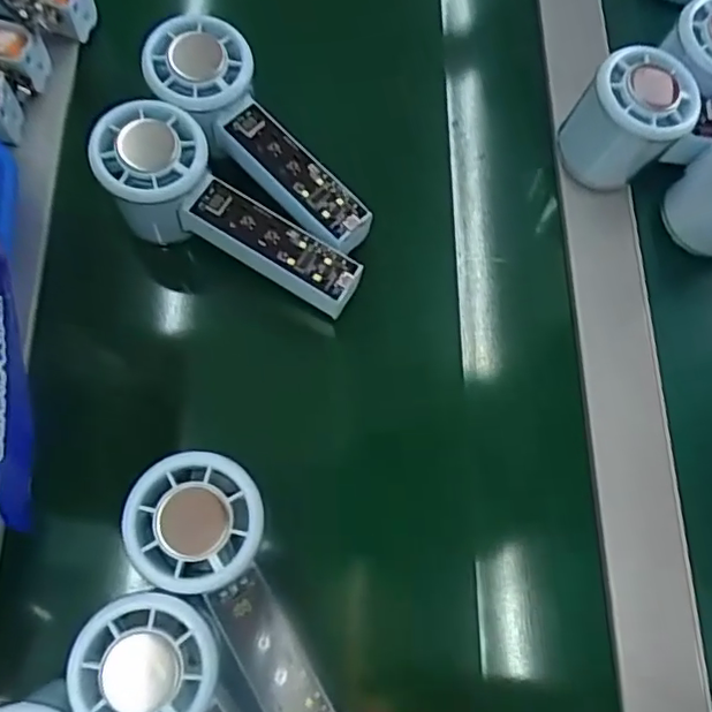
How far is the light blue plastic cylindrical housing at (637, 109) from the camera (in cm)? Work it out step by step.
Opposite edges: (562, 166), (685, 66)
Physical size ≈ 9.1 cm
Size in pixels = sqrt((685 - 562)^2 + (166 - 66)^2) = 159 px
Focal length ≈ 640 px
Depth = focal length * physical size / size in pixels = 640 * 9.1 / 159 = 36.6 cm
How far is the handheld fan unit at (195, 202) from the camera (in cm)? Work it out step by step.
Opposite edges: (102, 116), (336, 319)
Physical size ≈ 17.0 cm
Size in pixels = sqrt((336 - 102)^2 + (319 - 116)^2) = 310 px
Depth = focal length * physical size / size in pixels = 640 * 17.0 / 310 = 35.1 cm
